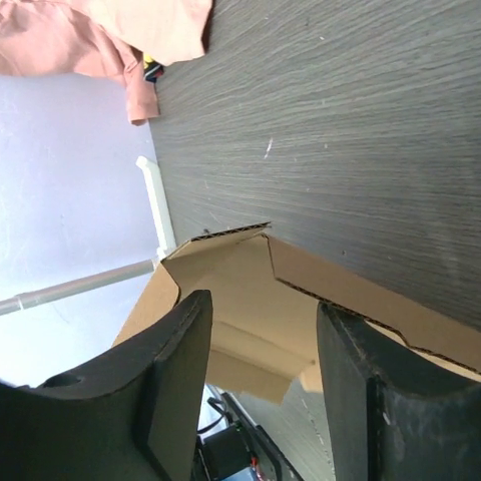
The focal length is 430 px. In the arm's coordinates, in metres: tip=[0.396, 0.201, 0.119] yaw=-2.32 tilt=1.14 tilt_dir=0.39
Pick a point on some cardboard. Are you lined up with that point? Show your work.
Cardboard: pixel (268, 281)
Where the gripper would land if lowered vertically: (300, 287)
Error right in the picture ≈ -0.016 m
Error up in the picture ≈ -0.005 m
Picture right, in the arm's axes = (cos(yaw), sin(yaw)) = (cos(-2.32), sin(-2.32)) = (-0.681, -0.732)
Picture up, in the arm's axes = (-sin(yaw), cos(yaw)) = (0.732, -0.681)
Move = error right * picture right + error up * picture up = -0.016 * (-0.681, -0.732) + (-0.005) * (0.732, -0.681) = (0.007, 0.015) m
Target = tip + move = (0.396, 0.201) + (0.007, 0.015) = (0.403, 0.216) m
Distance to move = sqrt(0.007^2 + 0.015^2) = 0.017 m
Lined up (within 0.02 m)? 0.017 < 0.02, so yes
